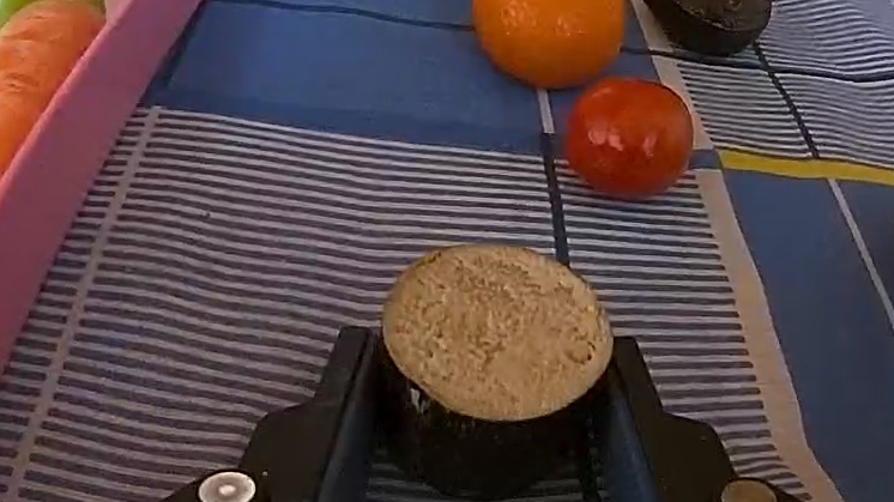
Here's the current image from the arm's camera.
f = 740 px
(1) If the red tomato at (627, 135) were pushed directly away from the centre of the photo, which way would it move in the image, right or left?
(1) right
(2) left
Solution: (1) right
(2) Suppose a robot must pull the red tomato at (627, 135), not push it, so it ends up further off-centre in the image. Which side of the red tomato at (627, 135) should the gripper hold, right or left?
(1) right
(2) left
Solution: (1) right
